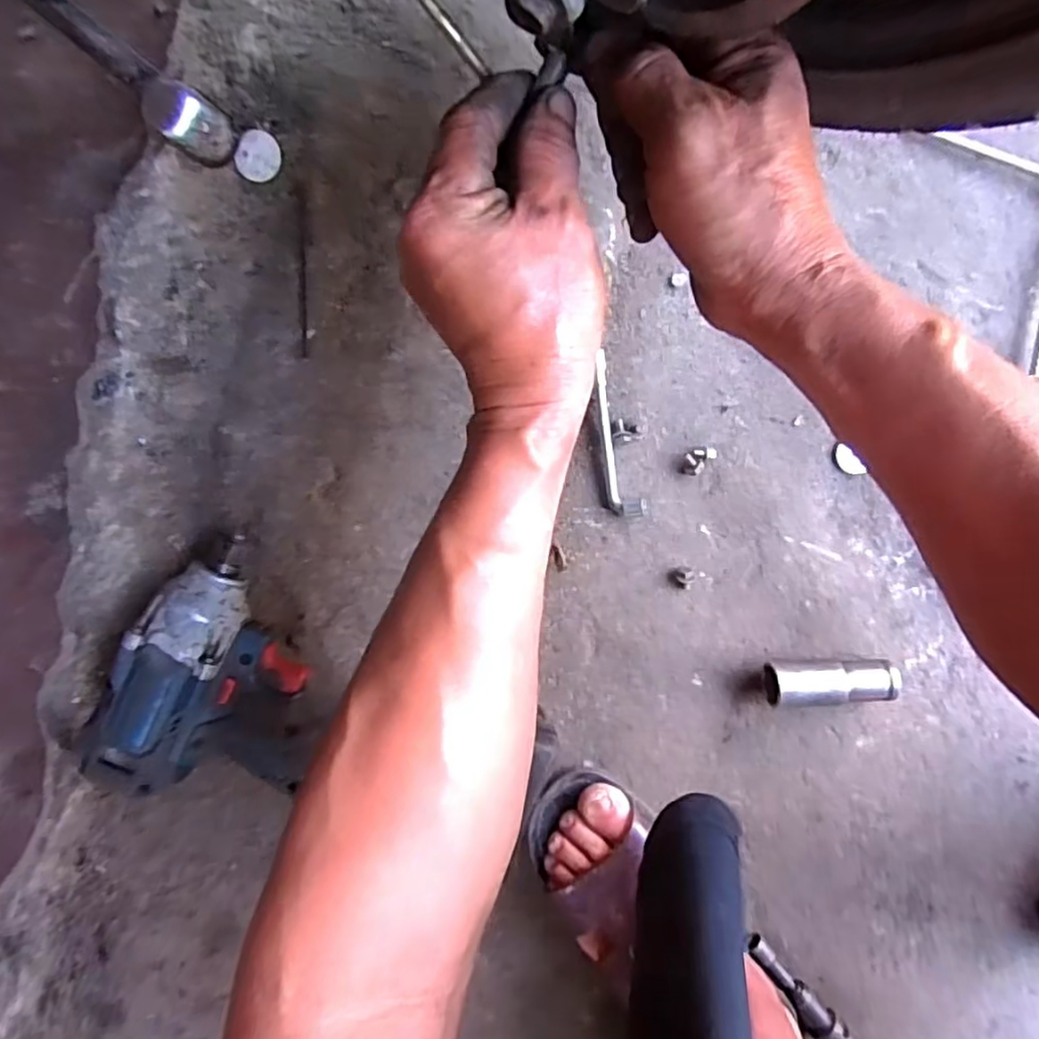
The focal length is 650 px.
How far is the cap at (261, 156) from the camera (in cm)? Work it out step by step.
Opposite edges: (258, 127), (258, 184)
Actual size ≈ 3.3 cm
Apparent size = 184 - 127 = 57 px
Distance from the camera = focal length · actual size / apparent size = 650 · 3.3 / 57 = 37.6 cm
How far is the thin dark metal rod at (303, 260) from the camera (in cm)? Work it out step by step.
Opposite edges: (301, 183), (305, 358)
Actual size ≈ 10.2 cm
Apparent size = √((305 - 301)² + (358 - 183)²) = 175 px
Distance from the camera = focal length · actual size / apparent size = 650 · 10.2 / 175 = 37.9 cm
